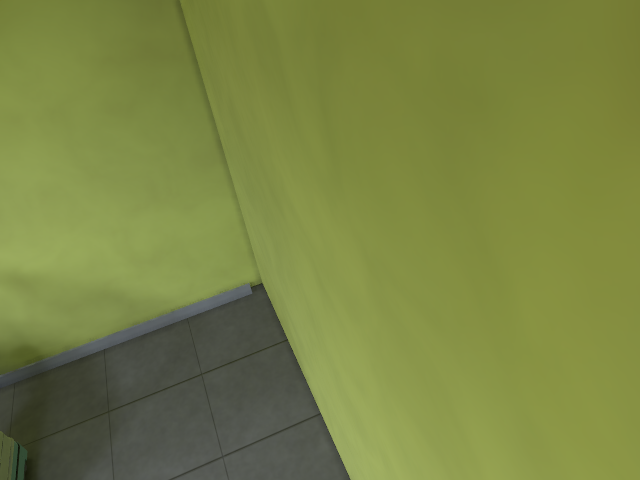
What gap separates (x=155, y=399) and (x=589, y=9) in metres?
3.28

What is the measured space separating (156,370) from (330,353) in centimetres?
195.8

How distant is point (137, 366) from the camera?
3350 mm

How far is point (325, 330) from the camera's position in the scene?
1.70 m

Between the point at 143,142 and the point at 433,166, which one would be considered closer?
the point at 433,166

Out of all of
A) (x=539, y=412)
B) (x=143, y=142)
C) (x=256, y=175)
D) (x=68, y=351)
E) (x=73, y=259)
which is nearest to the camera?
(x=539, y=412)

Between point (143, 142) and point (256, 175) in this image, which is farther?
point (143, 142)

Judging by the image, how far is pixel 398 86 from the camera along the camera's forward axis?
0.57m

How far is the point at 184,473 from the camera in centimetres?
275.4

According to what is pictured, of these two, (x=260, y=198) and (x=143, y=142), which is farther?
(x=143, y=142)

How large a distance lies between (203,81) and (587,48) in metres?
2.67

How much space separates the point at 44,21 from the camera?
91.05 inches

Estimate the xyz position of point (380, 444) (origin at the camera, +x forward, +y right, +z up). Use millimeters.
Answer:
(1457, 177, -598)

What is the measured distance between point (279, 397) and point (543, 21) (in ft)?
9.65

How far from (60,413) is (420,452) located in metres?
2.87

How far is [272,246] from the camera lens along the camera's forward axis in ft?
7.64

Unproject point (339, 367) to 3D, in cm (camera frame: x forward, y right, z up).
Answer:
(168.5, 6.6, -43.1)

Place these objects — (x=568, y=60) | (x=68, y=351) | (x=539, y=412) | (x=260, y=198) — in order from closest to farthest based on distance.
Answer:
(x=568, y=60)
(x=539, y=412)
(x=260, y=198)
(x=68, y=351)

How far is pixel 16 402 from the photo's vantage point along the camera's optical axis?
3.25 meters

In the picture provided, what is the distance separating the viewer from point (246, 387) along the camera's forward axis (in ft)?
10.23

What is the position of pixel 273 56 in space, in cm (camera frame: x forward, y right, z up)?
(107.6, -10.0, 39.6)

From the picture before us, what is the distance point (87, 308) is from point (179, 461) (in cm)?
121.7

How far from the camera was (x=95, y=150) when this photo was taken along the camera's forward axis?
9.005 ft
